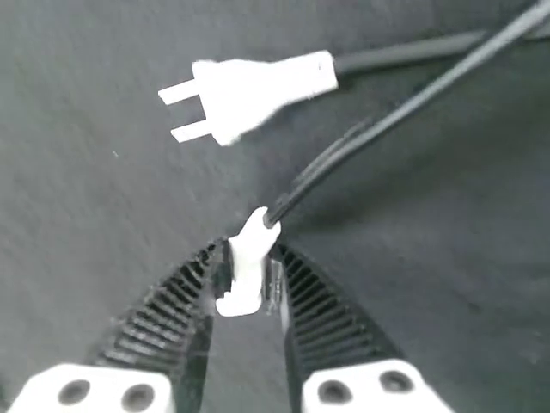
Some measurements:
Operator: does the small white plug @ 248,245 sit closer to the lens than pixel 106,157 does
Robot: yep
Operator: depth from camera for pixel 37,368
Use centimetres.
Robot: Depth: 19.5 centimetres.
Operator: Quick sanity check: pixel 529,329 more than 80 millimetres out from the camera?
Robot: yep
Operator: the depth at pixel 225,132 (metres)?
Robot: Roughly 0.121 metres.
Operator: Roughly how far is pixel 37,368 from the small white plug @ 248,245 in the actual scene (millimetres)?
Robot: About 147 millimetres apart.
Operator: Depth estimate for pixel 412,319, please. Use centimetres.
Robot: It's roughly 13.6 centimetres from the lens.
